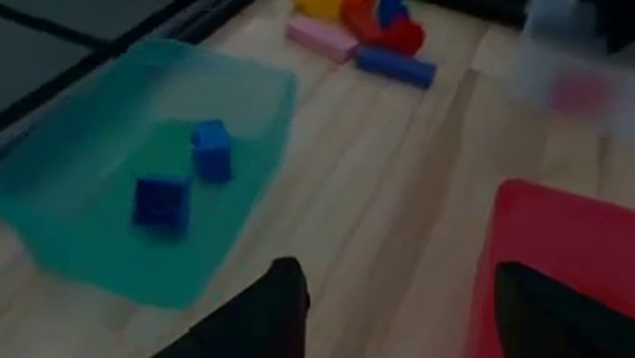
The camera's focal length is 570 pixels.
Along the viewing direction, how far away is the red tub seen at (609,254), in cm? 35.7 centimetres from the camera.
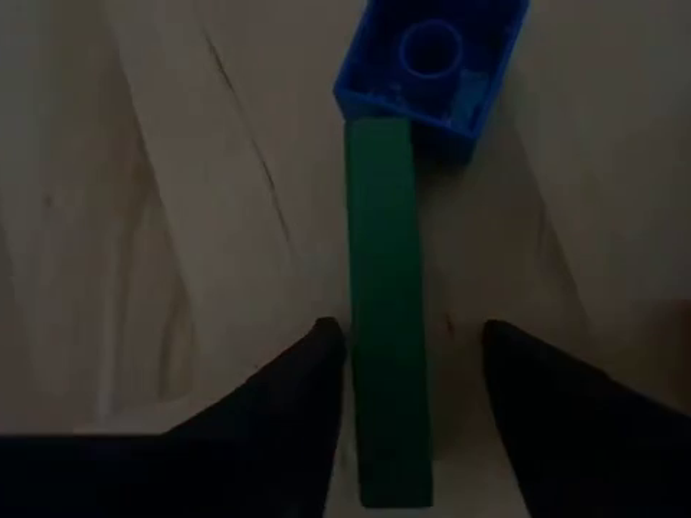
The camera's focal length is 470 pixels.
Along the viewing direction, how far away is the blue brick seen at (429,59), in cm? 10.0 centimetres from the camera.
